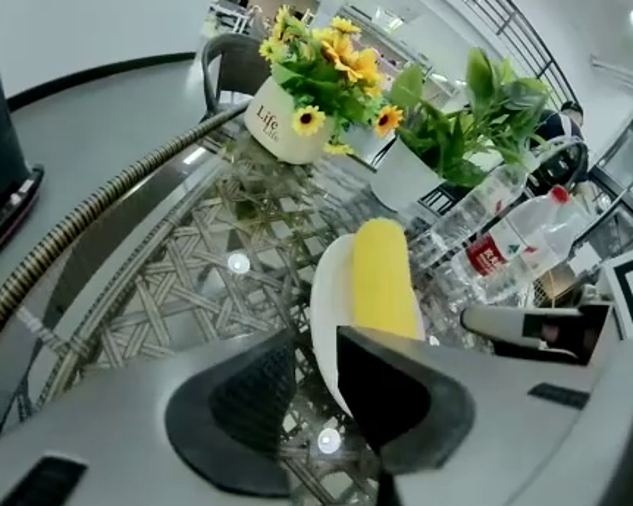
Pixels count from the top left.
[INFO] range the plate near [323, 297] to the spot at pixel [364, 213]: 0.203 m.
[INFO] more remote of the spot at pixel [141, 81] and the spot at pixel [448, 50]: The spot at pixel [448, 50].
